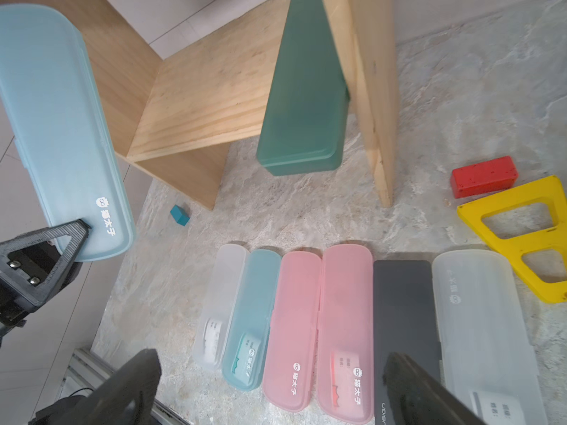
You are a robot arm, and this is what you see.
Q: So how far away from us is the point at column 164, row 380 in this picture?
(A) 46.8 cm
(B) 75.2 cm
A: (A) 46.8 cm
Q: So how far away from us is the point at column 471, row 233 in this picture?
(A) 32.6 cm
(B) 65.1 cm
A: (A) 32.6 cm
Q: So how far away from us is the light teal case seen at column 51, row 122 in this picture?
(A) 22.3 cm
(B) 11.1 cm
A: (A) 22.3 cm
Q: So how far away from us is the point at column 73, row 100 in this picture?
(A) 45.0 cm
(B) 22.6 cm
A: (B) 22.6 cm
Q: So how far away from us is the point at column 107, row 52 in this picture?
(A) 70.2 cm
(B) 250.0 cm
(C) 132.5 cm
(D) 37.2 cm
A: (D) 37.2 cm
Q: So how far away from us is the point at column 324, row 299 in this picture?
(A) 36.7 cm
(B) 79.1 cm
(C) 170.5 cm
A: (A) 36.7 cm
